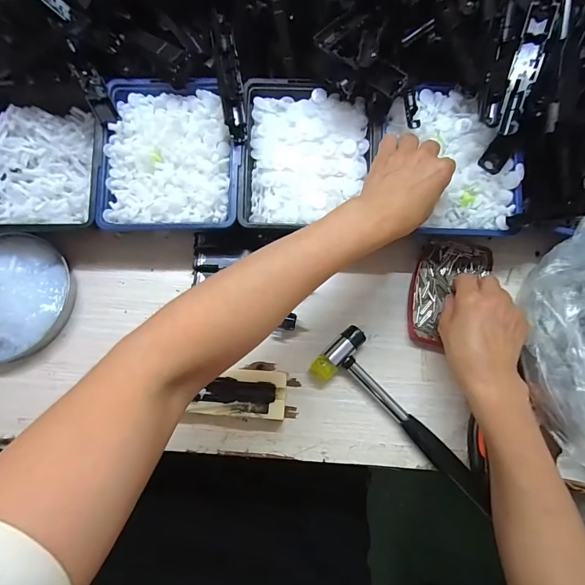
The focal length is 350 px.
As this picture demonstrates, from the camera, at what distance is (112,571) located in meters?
0.429

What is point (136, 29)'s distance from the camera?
0.362 meters

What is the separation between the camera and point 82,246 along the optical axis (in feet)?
1.315

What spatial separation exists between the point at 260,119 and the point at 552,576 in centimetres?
46.9

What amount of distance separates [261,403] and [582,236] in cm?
36.7

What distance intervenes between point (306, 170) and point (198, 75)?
0.500 ft

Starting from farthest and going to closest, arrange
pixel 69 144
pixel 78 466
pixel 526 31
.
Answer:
1. pixel 69 144
2. pixel 526 31
3. pixel 78 466

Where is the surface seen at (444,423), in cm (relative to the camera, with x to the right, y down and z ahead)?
(15.4, 13.3, 35.6)

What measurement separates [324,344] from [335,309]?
0.040 meters

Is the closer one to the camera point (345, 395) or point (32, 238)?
point (345, 395)

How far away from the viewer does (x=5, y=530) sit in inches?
5.29

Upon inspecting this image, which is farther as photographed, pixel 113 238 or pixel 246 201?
pixel 113 238

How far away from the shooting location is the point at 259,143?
380mm

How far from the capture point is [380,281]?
399 millimetres

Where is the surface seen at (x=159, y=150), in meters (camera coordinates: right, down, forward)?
(-0.138, -0.147, 0.365)

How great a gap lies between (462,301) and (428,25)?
10.56 inches

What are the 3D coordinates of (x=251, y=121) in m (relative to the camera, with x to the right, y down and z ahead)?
(-0.045, -0.187, 0.383)

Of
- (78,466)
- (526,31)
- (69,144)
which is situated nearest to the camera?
(78,466)

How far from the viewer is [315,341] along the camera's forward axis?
0.383m

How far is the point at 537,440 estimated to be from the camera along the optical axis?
11.25 inches

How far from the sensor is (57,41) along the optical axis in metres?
0.357

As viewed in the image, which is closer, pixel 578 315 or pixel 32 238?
pixel 578 315

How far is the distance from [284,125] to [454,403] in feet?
1.123
